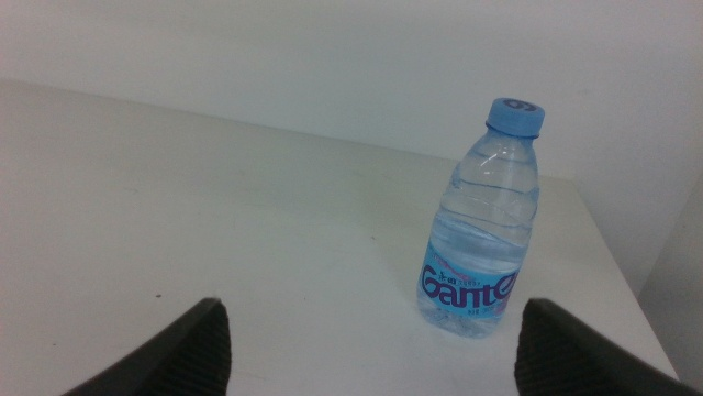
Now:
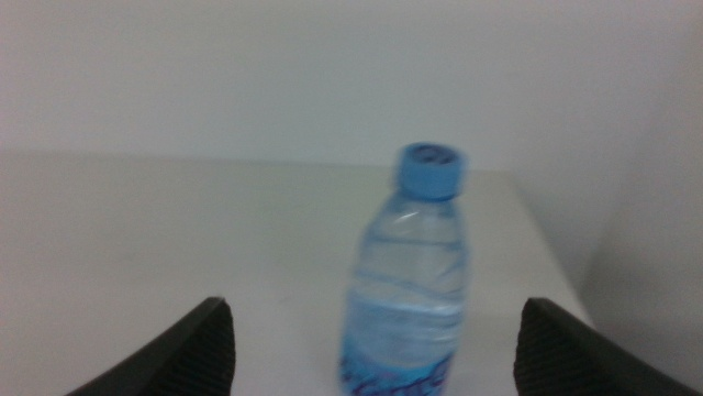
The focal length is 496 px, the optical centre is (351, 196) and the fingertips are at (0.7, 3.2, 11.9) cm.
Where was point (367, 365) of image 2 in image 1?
[446, 268]
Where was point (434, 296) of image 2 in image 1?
[508, 217]
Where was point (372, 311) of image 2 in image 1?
[457, 222]
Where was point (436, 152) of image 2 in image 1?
[522, 103]
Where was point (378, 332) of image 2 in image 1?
[458, 241]
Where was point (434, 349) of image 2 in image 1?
[502, 264]
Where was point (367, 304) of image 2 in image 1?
[452, 216]
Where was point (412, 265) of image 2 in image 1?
[493, 188]
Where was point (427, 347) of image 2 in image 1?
[496, 261]
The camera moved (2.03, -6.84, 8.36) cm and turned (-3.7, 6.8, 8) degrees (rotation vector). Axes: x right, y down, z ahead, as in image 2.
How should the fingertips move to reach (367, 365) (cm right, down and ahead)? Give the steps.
Match in image 1: (446, 268)
Lens distortion: small
Without the rotation = (446, 268) rotated by (3.7, -6.8, -8) degrees = (392, 225)
Disparity in y = 225 - 365 = -140 px
Pixels from centre = 225 - 196 = 29 px
Depth = (focal length × move down - pixels from centre × move ahead) / disparity = (496 × (-6.84) - 29 × 8.36) / (-140) = (-3392.64 - 242.44) / (-140) = -3635.08 / (-140) = 26.0 cm
Right of the camera = (x - centre x) × depth / focal length = (367 - 351) × 26.0 / 496 = 0.8 cm
Down from the camera = (y - centre y) × depth / focal length = (365 - 196) × 26.0 / 496 = 8.9 cm
Offset = (right, down, depth) - fingertips = (0.8, 8.9, 26.0) - (0.7, 3.2, 11.9) = (0.1, 5.7, 14.1) cm
Between the fingers? no
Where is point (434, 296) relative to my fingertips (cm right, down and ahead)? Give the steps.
Match in image 1: (508, 217)
Lens distortion: small
Without the rotation = (508, 217) rotated by (3.7, -6.8, -8) degrees = (445, 167)
Disparity in y = 167 - 296 = -129 px
Pixels from centre = 167 - 196 = -29 px
Depth = (focal length × move down - pixels from centre × move ahead) / disparity = (496 × (-6.84) - (-29) × 8.36) / (-129) = (-3392.64 - (-242.44)) / (-129) = -3150.2 / (-129) = 24.4 cm
Right of the camera = (x - centre x) × depth / focal length = (434 - 351) × 24.4 / 496 = 4.1 cm
Down from the camera = (y - centre y) × depth / focal length = (296 - 196) × 24.4 / 496 = 4.9 cm
Offset = (right, down, depth) - fingertips = (4.1, 4.9, 24.4) - (0.7, 3.2, 11.9) = (3.4, 1.7, 12.5) cm
Between the fingers? no
